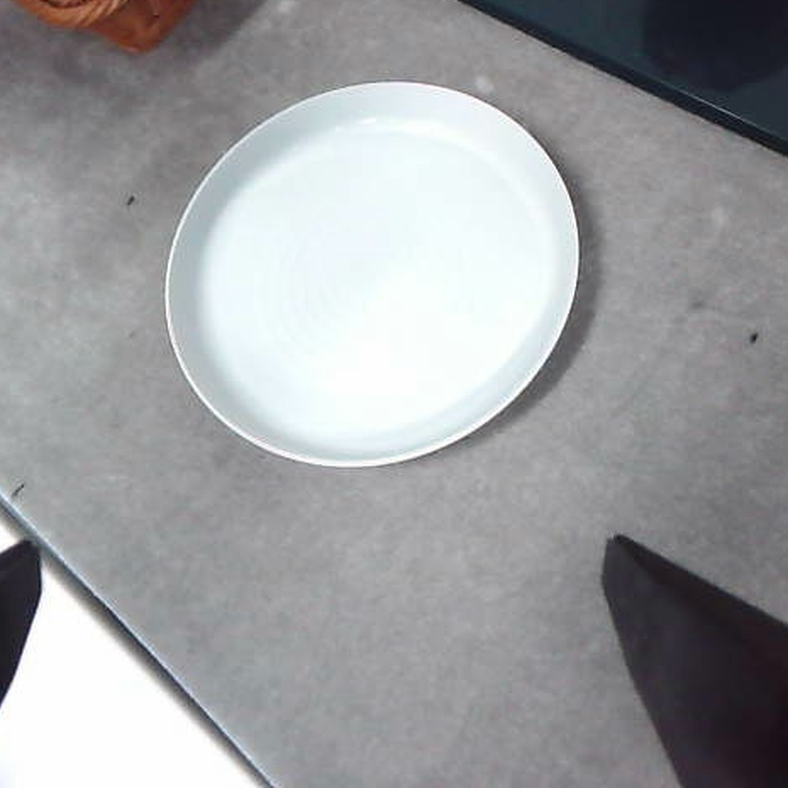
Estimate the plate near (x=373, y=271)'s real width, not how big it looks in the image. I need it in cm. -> ~18.5 cm.
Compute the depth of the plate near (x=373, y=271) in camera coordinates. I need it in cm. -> ~35.2 cm.
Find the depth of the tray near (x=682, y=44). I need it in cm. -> ~34.6 cm.
